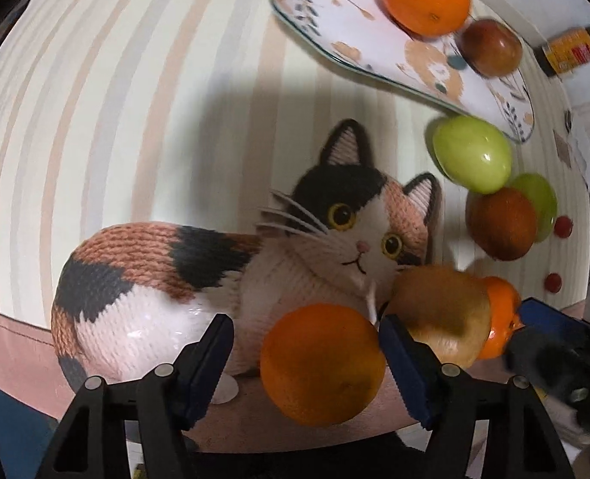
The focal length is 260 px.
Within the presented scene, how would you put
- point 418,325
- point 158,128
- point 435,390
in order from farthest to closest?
point 158,128 → point 418,325 → point 435,390

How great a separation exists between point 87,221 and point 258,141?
117mm

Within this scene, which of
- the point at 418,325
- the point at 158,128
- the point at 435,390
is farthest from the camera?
the point at 158,128

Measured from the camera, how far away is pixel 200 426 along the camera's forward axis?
136 mm

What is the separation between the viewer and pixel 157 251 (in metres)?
0.134

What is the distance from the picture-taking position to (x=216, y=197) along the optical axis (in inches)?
5.54

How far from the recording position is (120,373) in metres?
0.126

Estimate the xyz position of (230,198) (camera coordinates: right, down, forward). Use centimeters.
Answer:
(-3.6, -2.3, 14.2)

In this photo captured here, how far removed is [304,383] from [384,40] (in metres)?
0.235

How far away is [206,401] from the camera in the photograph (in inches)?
2.80

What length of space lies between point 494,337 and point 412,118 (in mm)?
167

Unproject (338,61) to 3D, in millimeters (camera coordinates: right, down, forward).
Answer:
(24, -102, 124)

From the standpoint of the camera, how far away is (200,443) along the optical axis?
13.6cm

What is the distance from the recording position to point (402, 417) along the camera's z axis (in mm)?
167

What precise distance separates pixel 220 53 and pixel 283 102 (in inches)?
2.33

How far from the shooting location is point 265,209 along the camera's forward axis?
0.146 m

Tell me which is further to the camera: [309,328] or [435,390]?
[309,328]

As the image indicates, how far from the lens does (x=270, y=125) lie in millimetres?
146

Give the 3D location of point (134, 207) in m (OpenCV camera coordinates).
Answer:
(-0.092, -0.019, 0.131)

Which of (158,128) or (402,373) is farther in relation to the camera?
(158,128)

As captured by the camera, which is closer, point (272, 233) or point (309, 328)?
point (309, 328)

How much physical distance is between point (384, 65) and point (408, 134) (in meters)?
0.055

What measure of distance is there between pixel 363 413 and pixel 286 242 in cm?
13.9
